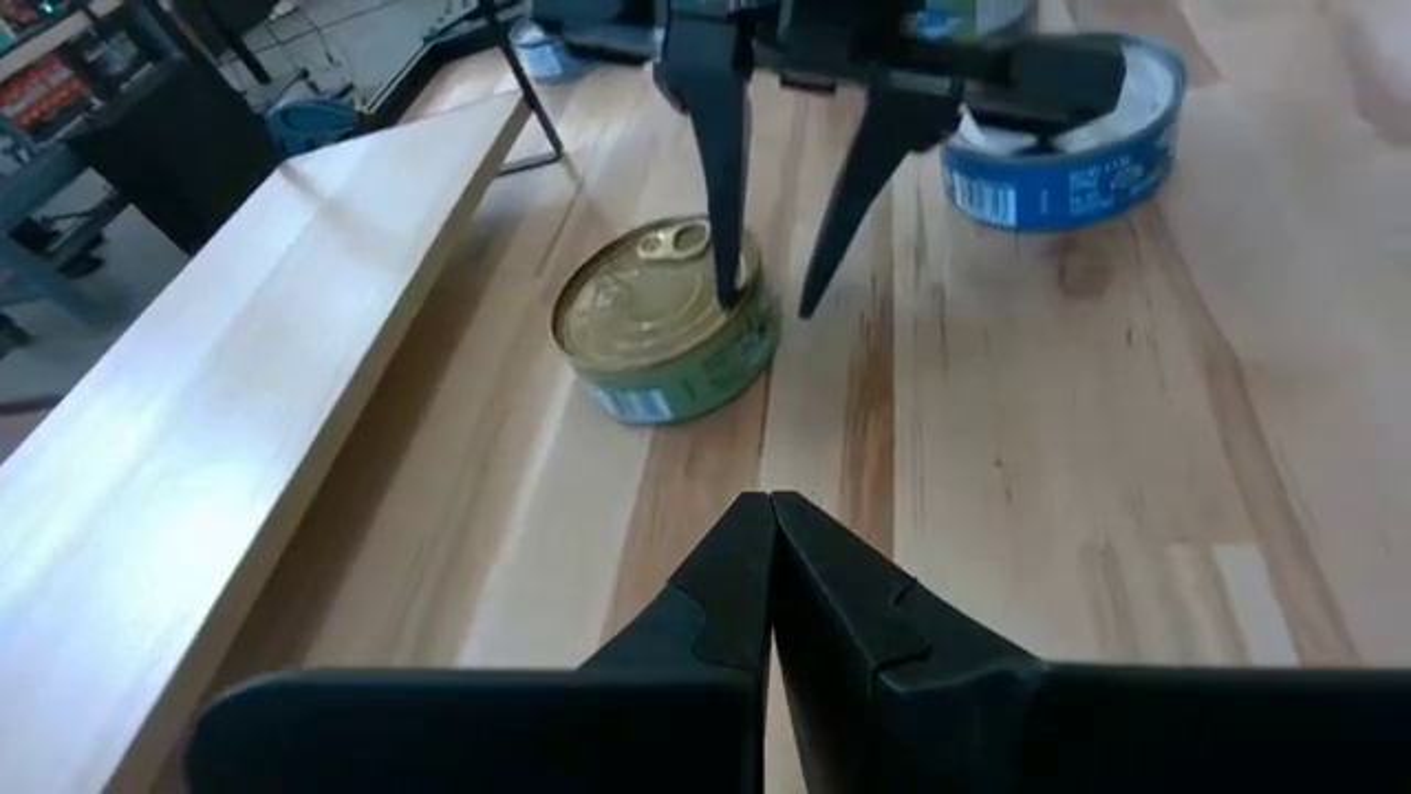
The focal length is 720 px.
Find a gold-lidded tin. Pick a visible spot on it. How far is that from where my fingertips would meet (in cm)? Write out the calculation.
Where the fingertips would meet: at (776, 529), depth ≈ 11.0 cm
Gold-lidded tin: at (658, 327), depth ≈ 25.5 cm
Ahead = object depth − fingertip depth = 25.5 − 11.0 = 14.5 cm
Right of the fingertips ≈ -2.9 cm
Down from the fingertips ≈ -4.6 cm
Straight-line distance = √(ahead² + right² + down²) = √(14.5² + (-2.9)² + (-4.6)²) = 15.5 cm
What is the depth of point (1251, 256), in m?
0.228
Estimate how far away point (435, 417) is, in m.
0.317
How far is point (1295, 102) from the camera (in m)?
0.265
